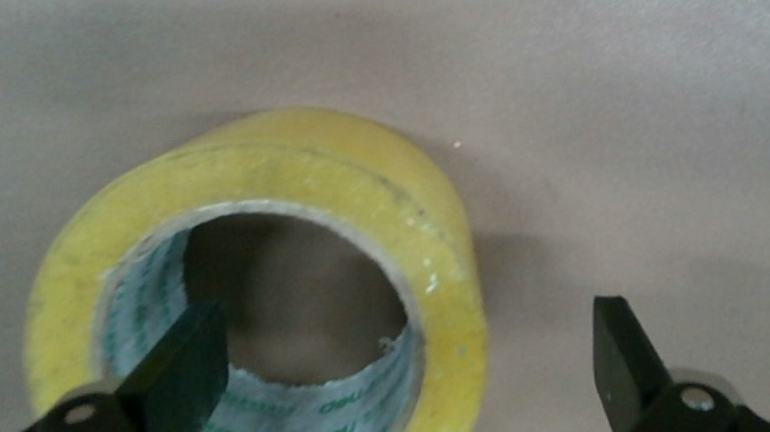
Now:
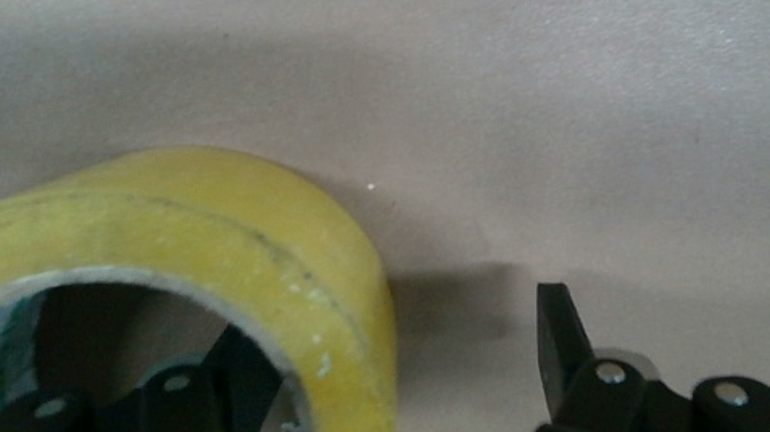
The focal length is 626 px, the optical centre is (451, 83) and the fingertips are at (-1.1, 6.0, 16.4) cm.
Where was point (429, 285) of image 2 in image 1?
[504, 230]
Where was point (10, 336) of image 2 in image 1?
[170, 256]
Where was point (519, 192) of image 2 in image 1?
[584, 152]
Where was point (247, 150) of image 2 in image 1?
[354, 112]
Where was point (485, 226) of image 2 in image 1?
[554, 180]
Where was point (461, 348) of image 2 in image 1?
[529, 293]
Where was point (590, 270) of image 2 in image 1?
[644, 220]
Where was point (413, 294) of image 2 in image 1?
[491, 236]
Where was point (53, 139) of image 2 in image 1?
[197, 100]
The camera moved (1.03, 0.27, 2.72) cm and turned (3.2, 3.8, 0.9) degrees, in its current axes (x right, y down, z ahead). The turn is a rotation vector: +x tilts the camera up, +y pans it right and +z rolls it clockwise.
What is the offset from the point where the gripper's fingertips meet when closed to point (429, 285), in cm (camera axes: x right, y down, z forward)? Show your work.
Same point in image 1: (504, 230)
Lens distortion: small
With the camera's turn undone = (504, 230) rotated by (-3.2, -3.8, -0.9) degrees = (465, 266)
Disparity in x = 465 − 429 = 36 px
Pixels from centre = 465 − 451 = 14 px
Depth = (focal length × move right − pixels from centre × move ahead) ÷ disparity = (626 × 1.03 − 14 × 2.72) ÷ 36 = (644.78 − 38.08) ÷ 36 = 606.7 ÷ 36 = 16.9 cm
Right of the camera = (x − centre x) × depth ÷ focal length = (429 − 451) × 16.9 ÷ 626 = -0.6 cm
Down from the camera = (y − centre y) × depth ÷ focal length = (285 − 83) × 16.9 ÷ 626 = 5.5 cm
Offset = (right, down, depth) − fingertips = (-0.6, 5.5, 16.9) − (-1.1, 6.0, 16.4) = (0.5, -0.5, 0.5) cm
Between the fingers? maybe
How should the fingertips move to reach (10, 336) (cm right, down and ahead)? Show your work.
Same point in image 1: (170, 256)
Lens distortion: small
With the camera's turn undone = (170, 256) rotated by (-3.2, -3.8, -0.9) degrees = (116, 306)
Disparity in x = 116 − 10 = 106 px
Pixels from centre = 116 − 451 = -335 px
Depth = (focal length × move right − pixels from centre × move ahead) ÷ disparity = (626 × 1.03 − (-335) × 2.72) ÷ 106 = (644.78 − (-911.2)) ÷ 106 = 1555.98 ÷ 106 = 14.7 cm
Right of the camera ≈ -10.5 cm
Down from the camera ≈ 6.0 cm
Offset = (right, down, depth) − fingertips = (-10.5, 6.0, 14.7) − (-1.1, 6.0, 16.4) = (-9.4, 0.0, -1.7) cm
Between the fingers? no
